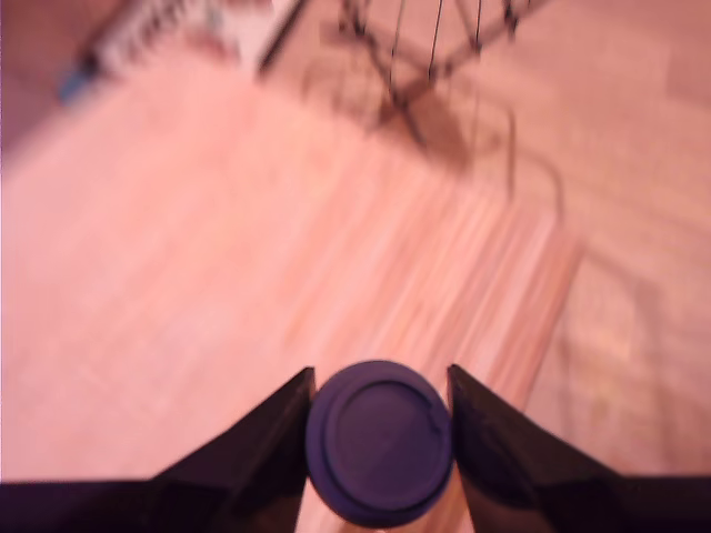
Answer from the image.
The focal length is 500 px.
Prompt: Estimate the camera's range to the surface at (676, 238).
Response: Close to 1142 millimeters.

Prompt: Straight-line distance, the round dark capsule @ (380, 440) to the surface at (562, 67)?
Response: About 1545 millimeters.

Prompt: Tell me the distance from the camera to the surface at (388, 198).
Response: Looks like 258 millimeters.

Prompt: Give me the depth of the round dark capsule @ (380, 440).
Response: The camera is 108 millimeters from the round dark capsule @ (380, 440).

Prompt: Depth reading at the surface at (383, 144)?
Response: Close to 276 millimeters.

Prompt: What's the depth to the surface at (243, 320)?
Response: Looks like 220 millimeters.

